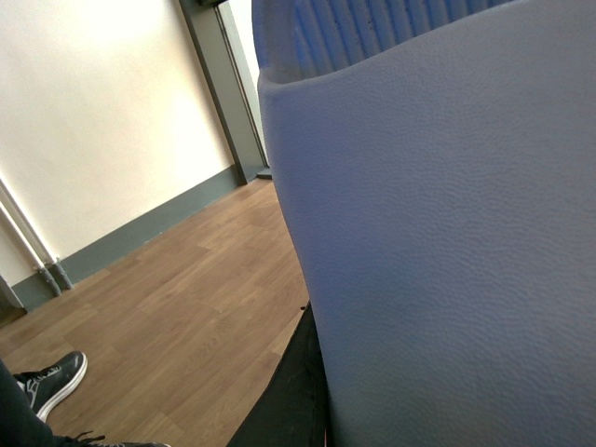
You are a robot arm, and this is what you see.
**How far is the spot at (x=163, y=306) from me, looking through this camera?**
Estimated at 1.270m.

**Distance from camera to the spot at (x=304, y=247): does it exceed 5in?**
no

